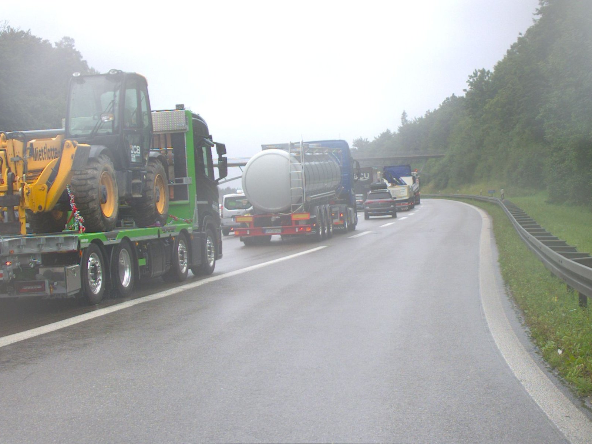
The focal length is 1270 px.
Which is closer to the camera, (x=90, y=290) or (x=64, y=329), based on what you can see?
(x=64, y=329)

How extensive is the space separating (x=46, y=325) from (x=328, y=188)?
1146 inches

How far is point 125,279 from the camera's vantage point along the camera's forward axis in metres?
18.9

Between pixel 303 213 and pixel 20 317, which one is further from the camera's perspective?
pixel 303 213

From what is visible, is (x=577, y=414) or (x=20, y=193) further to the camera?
(x=20, y=193)

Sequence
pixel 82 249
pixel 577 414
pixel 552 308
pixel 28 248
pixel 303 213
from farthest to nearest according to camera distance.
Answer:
pixel 303 213, pixel 82 249, pixel 28 248, pixel 552 308, pixel 577 414

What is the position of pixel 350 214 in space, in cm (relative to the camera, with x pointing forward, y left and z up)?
(4590, -197, 26)

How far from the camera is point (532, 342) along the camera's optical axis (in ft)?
43.4

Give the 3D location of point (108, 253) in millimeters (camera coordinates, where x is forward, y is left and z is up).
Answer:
(18323, 2710, -450)

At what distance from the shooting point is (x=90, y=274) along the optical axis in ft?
57.4

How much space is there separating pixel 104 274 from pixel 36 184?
1.62m

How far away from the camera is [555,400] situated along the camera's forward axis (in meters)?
9.49

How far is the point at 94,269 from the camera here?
17.8 meters

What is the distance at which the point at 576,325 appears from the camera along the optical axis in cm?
1224

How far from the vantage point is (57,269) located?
1706 centimetres

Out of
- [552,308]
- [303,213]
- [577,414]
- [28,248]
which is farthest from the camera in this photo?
[303,213]

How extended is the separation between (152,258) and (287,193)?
19.0 metres

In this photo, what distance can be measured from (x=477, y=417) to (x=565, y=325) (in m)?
4.41

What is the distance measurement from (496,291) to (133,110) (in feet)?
21.9

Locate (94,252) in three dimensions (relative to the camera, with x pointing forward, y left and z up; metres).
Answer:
(17.61, 2.80, -0.42)

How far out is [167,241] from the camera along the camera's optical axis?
21115 millimetres

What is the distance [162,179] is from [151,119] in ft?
4.40

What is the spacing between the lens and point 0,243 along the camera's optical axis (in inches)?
584
